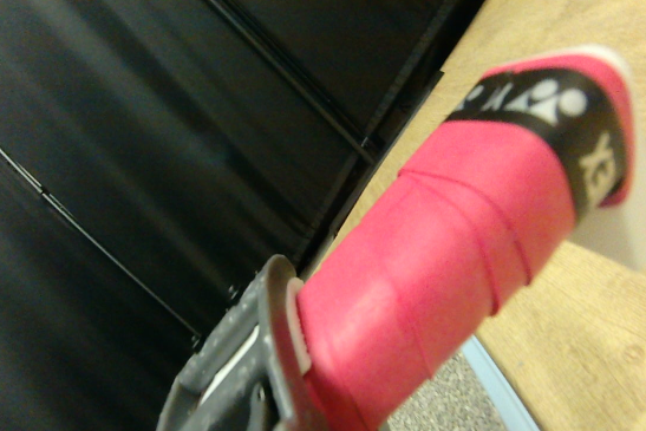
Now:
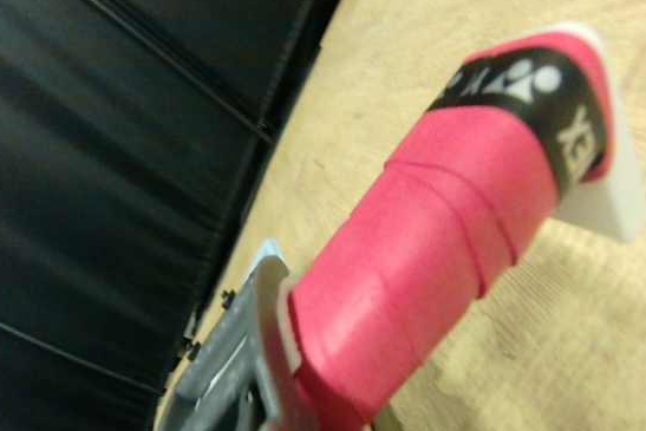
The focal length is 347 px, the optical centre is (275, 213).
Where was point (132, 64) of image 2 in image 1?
[256, 72]
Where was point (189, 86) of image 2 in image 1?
[303, 98]
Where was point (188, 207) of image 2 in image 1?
[280, 211]
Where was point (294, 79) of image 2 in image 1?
[407, 102]
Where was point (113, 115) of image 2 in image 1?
[231, 116]
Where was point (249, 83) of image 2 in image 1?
[361, 101]
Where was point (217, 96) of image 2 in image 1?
[328, 110]
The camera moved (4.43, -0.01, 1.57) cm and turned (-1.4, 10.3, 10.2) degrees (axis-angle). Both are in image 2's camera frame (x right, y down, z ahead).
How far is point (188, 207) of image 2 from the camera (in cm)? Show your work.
Match in image 1: (280, 211)
Lens distortion: small
With the camera's turn undone = (280, 211) rotated by (1.4, -10.3, -10.2) degrees = (216, 207)
Shift in x = 216 - 188 = 28 px
Pixels from centre = 216 - 275 = -59 px
Depth = (focal length * move right - pixels from centre * move ahead) / shift = (347 * 4.43 - (-59) * 1.57) / 28 = (1537.21 - (-92.63)) / 28 = 1629.84 / 28 = 58.2 cm
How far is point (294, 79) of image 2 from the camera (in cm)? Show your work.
Match in image 1: (407, 102)
Lens distortion: small
With the camera's turn undone = (407, 102) rotated by (1.4, -10.3, -10.2) degrees = (319, 82)
Shift in x = 319 - 294 = 25 px
Pixels from centre = 319 - 275 = 44 px
Depth = (focal length * move right - pixels from centre * move ahead) / shift = (347 * 4.43 - 44 * 1.57) / 25 = (1537.21 - 69.08) / 25 = 1468.13 / 25 = 58.7 cm
